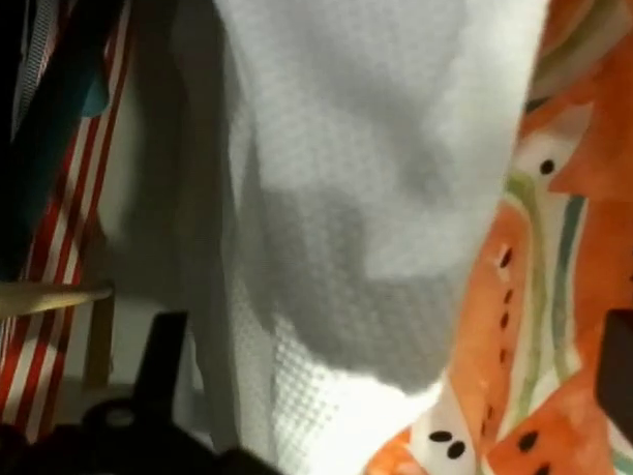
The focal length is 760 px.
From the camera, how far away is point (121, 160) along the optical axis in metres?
0.486

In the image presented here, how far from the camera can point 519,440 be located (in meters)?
0.198

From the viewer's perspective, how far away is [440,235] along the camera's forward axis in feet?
0.440

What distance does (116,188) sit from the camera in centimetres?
48.7

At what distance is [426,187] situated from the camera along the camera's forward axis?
13.3cm

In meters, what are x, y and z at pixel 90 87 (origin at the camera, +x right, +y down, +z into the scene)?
(-0.107, -0.071, 0.352)

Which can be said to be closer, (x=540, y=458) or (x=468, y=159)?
(x=468, y=159)

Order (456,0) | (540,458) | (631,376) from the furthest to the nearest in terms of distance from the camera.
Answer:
(540,458)
(631,376)
(456,0)

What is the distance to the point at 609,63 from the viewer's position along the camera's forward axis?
20.2cm

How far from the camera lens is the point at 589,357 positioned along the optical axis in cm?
18.3

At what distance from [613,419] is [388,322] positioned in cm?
5.4

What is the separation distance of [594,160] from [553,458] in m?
0.075

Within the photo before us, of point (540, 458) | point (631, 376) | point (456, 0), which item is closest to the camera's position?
point (456, 0)

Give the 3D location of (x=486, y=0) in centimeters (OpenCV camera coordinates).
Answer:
(2.7, -3.8, 12.4)

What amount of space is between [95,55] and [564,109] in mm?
219

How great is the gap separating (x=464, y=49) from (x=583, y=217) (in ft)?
0.286

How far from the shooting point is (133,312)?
1.693 feet

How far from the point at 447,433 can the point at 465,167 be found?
0.424 ft

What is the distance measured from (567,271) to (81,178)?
1.102 ft

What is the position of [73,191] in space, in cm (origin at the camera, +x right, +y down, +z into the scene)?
(-14.8, -2.8, 45.2)

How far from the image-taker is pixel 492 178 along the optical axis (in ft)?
0.433
